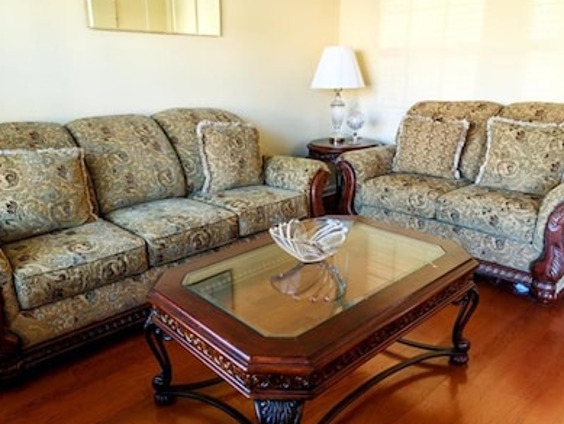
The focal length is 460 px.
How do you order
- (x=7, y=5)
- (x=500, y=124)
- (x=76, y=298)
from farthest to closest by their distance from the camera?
1. (x=500, y=124)
2. (x=7, y=5)
3. (x=76, y=298)

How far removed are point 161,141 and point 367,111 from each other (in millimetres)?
2061

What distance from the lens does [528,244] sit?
2.40 m

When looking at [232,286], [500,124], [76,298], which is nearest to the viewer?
[232,286]

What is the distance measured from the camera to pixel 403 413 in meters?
1.67

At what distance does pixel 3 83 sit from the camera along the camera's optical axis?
247 cm

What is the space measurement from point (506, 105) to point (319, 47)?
5.39ft

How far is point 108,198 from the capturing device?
2492 millimetres

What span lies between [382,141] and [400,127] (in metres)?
0.71

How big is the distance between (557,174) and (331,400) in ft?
6.15

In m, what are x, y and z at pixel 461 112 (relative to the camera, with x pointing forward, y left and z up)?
(3.18, -1.26, 0.69)

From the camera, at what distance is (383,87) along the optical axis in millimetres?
3934

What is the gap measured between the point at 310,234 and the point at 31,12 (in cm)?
192

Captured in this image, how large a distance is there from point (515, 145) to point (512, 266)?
0.77 metres

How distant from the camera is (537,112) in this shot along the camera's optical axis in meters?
2.84

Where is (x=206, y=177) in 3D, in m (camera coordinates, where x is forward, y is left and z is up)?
(2.85, 0.46, 0.21)

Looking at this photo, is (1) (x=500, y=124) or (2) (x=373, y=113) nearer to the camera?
(1) (x=500, y=124)

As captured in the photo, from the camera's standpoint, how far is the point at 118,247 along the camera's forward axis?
6.72 ft

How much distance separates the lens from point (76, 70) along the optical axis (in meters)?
2.69

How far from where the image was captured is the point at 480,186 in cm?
283

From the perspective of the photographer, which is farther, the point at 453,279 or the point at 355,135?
the point at 355,135

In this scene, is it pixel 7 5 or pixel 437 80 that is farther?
pixel 437 80

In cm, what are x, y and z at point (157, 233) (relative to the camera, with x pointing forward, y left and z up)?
(219, 58, -10)
